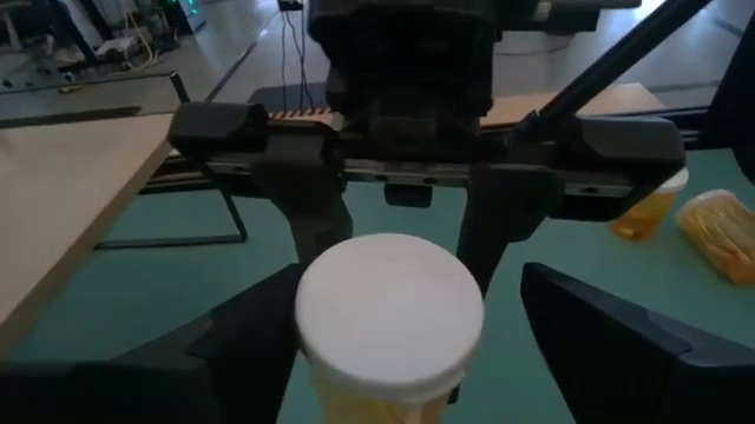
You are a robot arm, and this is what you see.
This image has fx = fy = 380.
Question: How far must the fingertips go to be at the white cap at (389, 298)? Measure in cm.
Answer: 3 cm.

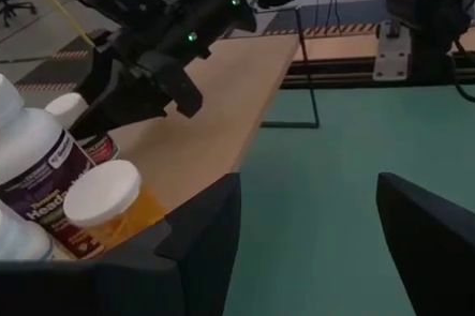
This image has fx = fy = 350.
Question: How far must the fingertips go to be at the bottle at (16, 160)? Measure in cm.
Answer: 18 cm.

